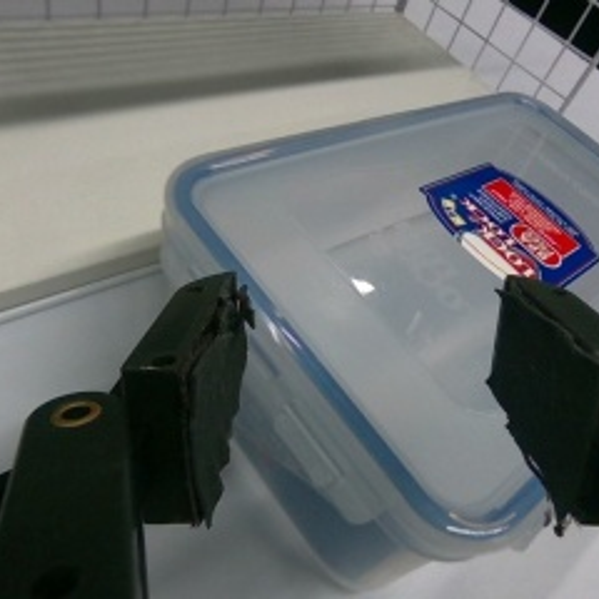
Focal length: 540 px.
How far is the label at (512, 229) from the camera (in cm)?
17.4
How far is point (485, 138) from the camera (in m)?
0.206
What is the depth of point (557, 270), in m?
0.165
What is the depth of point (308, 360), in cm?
11.9
